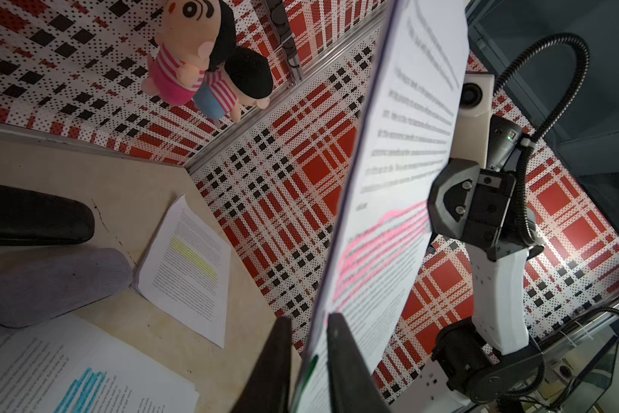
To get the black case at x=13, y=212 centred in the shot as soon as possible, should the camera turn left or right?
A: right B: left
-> B
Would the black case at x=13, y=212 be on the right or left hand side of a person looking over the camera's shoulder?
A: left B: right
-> A
